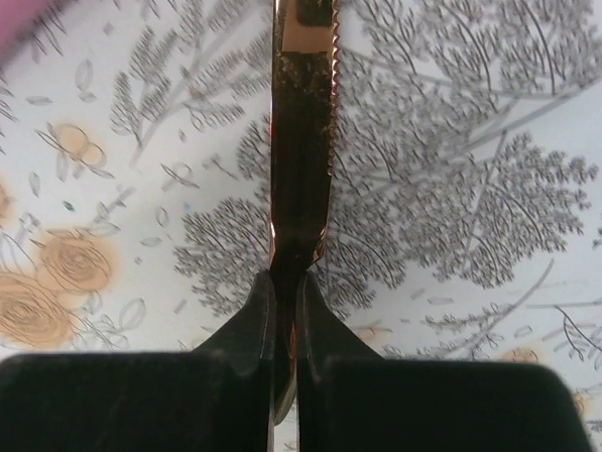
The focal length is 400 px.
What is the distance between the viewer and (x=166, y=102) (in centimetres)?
12.0

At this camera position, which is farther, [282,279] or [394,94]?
[282,279]

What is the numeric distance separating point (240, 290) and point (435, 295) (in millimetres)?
75

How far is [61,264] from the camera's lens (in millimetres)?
153

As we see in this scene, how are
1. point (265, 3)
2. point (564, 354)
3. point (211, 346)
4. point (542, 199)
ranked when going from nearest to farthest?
point (211, 346) → point (265, 3) → point (542, 199) → point (564, 354)

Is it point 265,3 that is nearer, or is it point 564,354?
point 265,3

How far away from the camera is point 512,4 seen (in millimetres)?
104

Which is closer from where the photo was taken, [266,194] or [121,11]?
[121,11]

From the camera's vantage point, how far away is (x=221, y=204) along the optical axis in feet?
0.45

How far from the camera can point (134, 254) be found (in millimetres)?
149

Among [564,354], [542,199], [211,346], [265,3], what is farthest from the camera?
[564,354]

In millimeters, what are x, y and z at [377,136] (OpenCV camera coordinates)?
(23, -27, 123)

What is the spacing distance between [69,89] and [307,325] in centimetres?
10.0

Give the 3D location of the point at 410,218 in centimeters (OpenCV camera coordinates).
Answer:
(3.8, -0.3, 13.7)

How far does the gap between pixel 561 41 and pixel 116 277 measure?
16.6cm

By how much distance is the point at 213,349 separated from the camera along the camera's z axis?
0.08 meters

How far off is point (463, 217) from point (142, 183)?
0.360 ft

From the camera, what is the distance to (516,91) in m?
0.12

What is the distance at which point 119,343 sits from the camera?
0.568ft

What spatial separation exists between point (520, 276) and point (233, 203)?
0.11 meters

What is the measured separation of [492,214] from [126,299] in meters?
0.14

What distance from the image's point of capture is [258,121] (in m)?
0.12

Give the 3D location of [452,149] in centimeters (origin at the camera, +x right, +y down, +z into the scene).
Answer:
(4.7, -2.4, 12.4)
